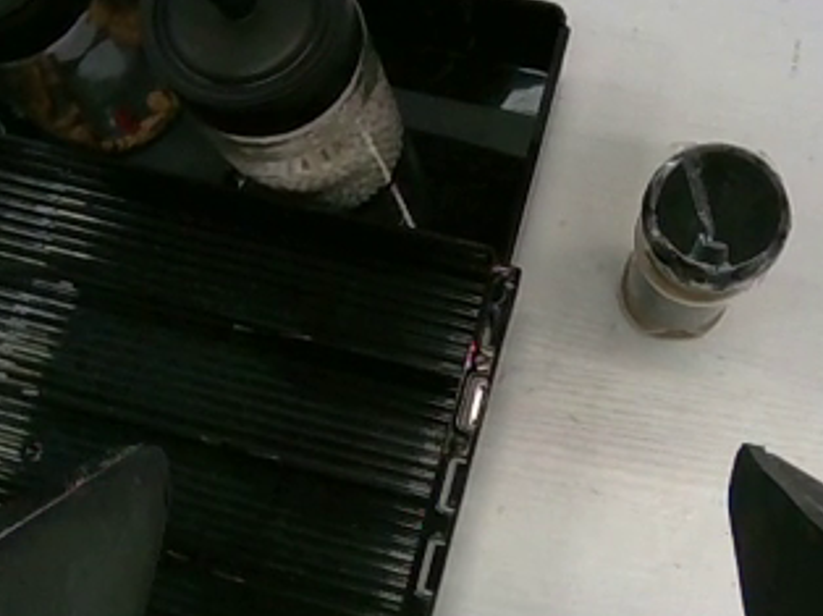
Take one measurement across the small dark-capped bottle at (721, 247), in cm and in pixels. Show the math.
True size: about 4.0 cm
Edge pixels: (636, 225), (776, 261)
Size in pixels = sqrt((776 - 636)^2 + (261 - 225)^2) = 145 px
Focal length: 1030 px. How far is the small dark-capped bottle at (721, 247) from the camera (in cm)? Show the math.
Depth = focal length * true size / size in pixels = 1030 * 4.0 / 145 = 28.4 cm
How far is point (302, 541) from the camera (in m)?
0.373
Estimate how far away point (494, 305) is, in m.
0.337
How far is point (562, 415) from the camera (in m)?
0.382
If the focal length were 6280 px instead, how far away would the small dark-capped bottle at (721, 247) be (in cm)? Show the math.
Depth = focal length * true size / size in pixels = 6280 * 4.0 / 145 = 173.2 cm
